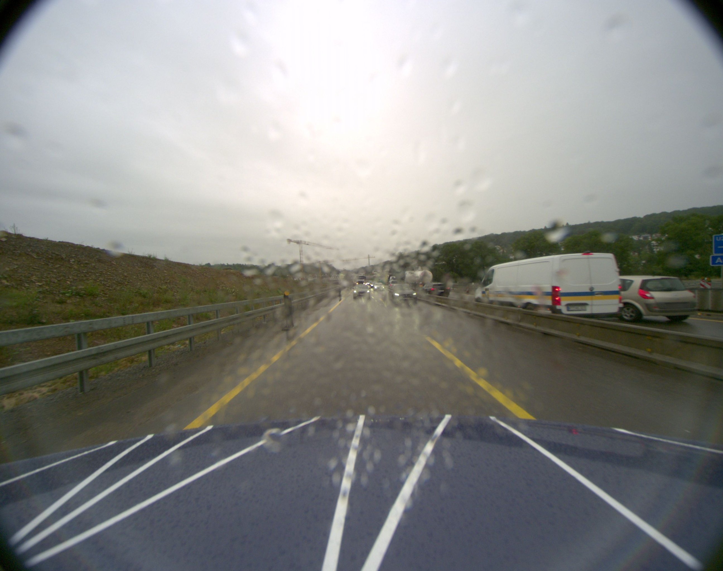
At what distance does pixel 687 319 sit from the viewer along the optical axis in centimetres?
746

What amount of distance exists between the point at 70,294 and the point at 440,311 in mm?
16393

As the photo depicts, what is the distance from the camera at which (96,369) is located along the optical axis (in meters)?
4.02

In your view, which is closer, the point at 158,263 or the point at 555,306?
the point at 555,306

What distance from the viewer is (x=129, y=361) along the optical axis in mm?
4577

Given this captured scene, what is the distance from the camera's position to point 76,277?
437 inches

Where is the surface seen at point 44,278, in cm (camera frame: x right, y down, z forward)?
(-1237, -38, 987)

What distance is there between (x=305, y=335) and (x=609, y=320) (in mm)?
8701

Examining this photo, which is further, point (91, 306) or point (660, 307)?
point (91, 306)

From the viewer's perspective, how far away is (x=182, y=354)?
7215 mm

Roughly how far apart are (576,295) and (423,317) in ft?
20.2

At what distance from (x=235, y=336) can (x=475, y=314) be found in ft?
33.0

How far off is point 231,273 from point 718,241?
3469 cm

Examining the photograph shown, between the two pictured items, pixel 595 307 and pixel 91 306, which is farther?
pixel 91 306

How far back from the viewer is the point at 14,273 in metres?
9.21

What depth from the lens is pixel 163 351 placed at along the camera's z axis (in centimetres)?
534

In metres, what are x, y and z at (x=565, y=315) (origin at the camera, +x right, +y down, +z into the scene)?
(5.63, 0.74, 7.04)

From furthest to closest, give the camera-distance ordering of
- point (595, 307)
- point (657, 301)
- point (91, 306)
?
point (91, 306) → point (657, 301) → point (595, 307)

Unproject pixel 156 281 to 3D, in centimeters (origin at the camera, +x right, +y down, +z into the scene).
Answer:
(-1240, -40, 1527)

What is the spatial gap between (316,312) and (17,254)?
12759 millimetres

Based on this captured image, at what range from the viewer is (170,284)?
52.6ft

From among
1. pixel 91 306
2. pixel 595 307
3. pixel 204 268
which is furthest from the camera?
pixel 204 268

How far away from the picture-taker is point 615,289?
6.52 metres
